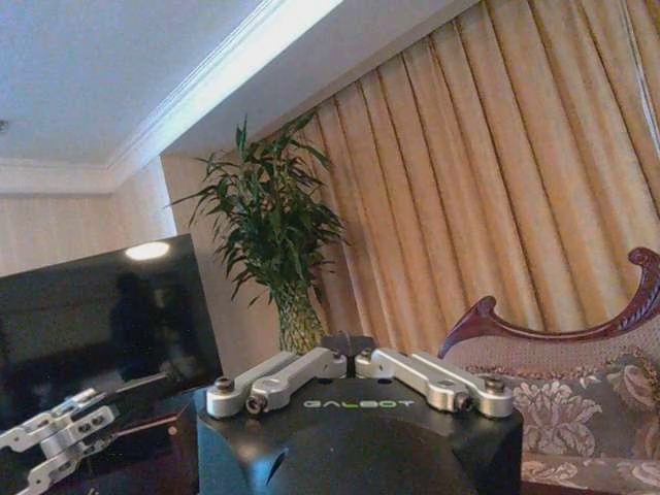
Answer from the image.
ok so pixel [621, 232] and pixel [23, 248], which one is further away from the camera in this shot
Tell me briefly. Probably pixel [23, 248].
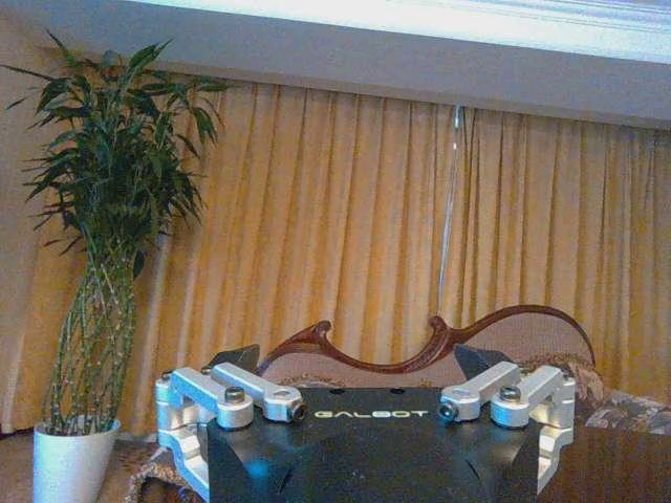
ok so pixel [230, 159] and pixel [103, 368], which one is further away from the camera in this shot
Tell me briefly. Probably pixel [230, 159].
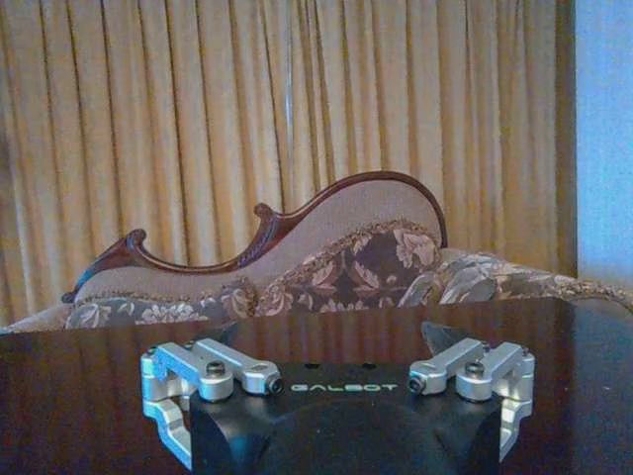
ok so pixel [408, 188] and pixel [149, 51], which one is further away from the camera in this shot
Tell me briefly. Probably pixel [149, 51].
